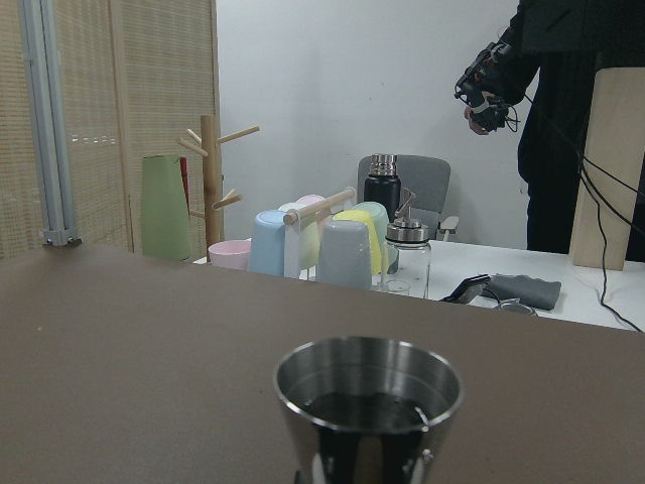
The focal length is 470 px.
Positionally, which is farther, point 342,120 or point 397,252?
point 342,120

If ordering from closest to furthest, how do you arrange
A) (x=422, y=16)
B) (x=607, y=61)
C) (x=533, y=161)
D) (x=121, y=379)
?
(x=121, y=379)
(x=607, y=61)
(x=533, y=161)
(x=422, y=16)

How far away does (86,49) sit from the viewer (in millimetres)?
1268

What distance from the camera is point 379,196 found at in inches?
34.07

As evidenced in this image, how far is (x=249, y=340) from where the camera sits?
40.1 centimetres

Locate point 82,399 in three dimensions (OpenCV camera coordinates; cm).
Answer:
(-16.0, 10.3, 31.1)

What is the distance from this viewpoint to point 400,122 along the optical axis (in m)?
2.297

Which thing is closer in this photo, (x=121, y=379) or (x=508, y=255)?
(x=121, y=379)

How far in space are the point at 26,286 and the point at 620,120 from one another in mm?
1015

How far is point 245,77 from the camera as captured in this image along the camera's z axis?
2.545m

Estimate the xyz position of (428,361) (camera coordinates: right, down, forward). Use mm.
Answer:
(49, 54, 216)

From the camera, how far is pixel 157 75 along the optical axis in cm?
157.1

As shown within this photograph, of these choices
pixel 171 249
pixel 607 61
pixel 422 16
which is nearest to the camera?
pixel 171 249

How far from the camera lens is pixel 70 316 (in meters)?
0.440

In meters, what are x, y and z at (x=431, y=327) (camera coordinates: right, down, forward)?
(0.101, 0.076, 0.433)

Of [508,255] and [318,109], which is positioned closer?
[508,255]

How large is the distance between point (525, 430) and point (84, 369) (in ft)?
1.016

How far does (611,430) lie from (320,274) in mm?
355

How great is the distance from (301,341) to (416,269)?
210 mm

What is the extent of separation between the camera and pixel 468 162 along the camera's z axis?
2228mm

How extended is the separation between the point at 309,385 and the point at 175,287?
0.338 m

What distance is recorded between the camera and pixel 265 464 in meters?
0.257

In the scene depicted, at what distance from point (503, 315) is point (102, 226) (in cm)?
127.7
